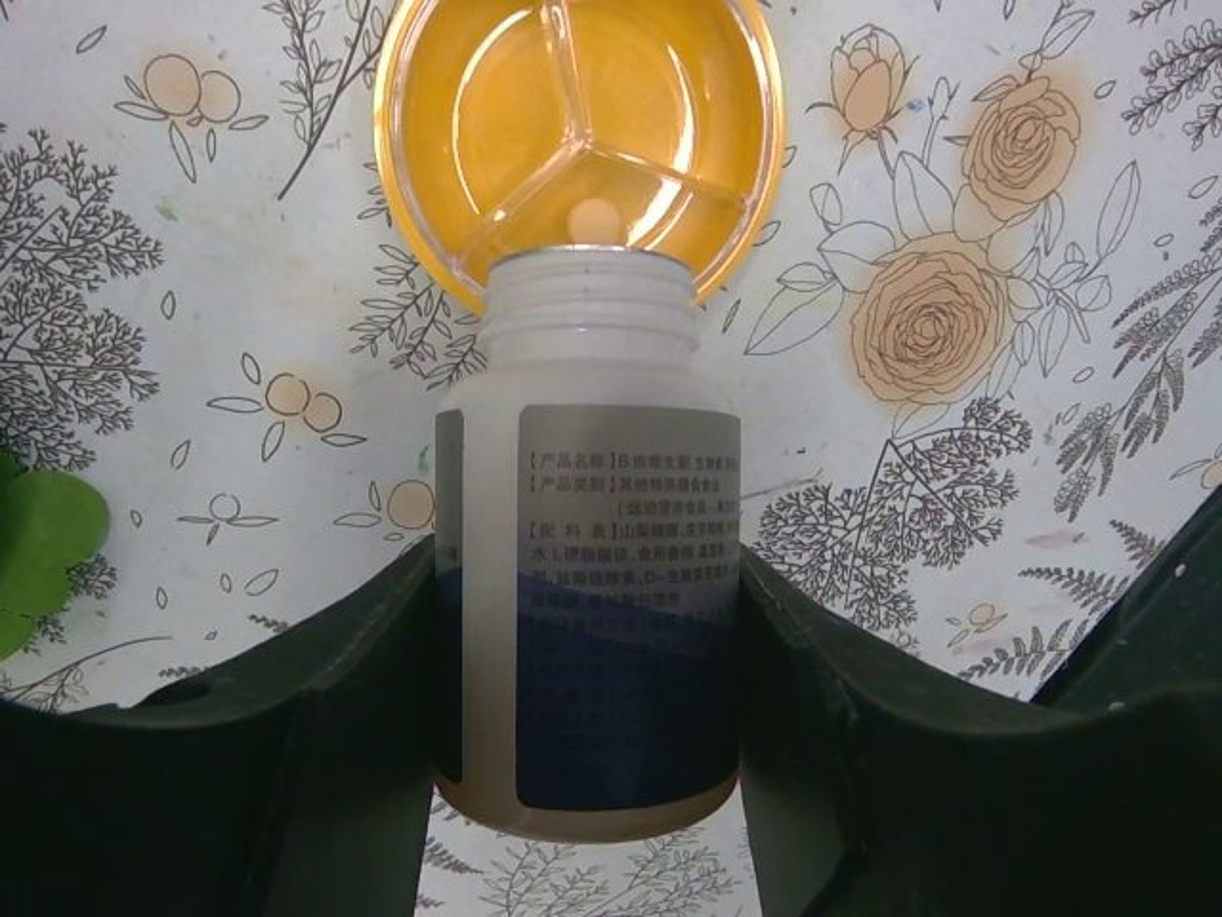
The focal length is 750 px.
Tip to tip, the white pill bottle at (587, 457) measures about 3.3 inches.
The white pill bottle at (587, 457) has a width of 1.8 inches.
